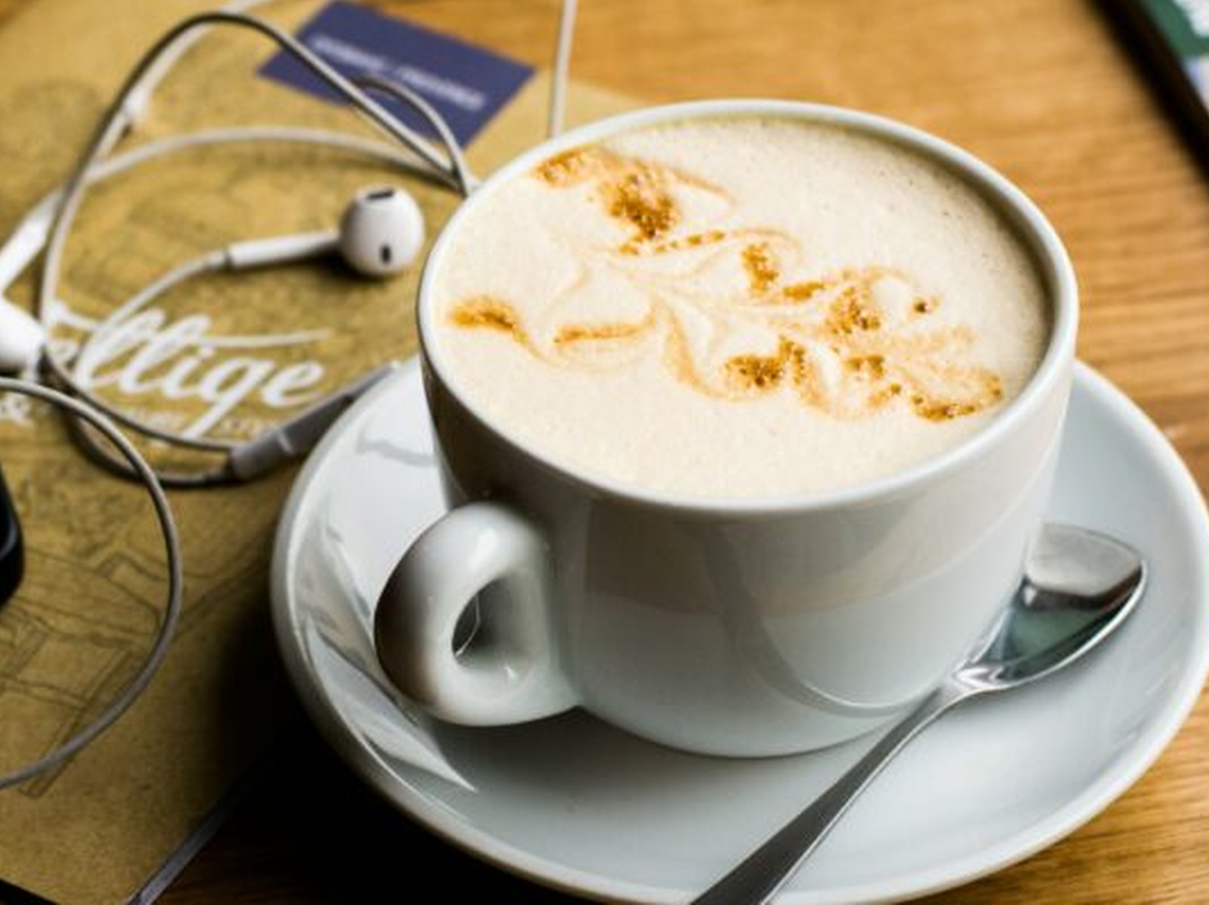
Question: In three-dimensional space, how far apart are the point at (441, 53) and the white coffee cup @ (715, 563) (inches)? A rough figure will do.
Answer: about 9 in

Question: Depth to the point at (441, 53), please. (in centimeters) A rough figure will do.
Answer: about 63 cm

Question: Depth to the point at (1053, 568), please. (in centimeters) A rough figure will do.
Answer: about 48 cm

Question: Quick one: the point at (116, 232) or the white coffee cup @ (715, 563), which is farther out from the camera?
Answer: the point at (116, 232)

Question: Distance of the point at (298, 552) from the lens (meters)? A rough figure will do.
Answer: about 0.49 m

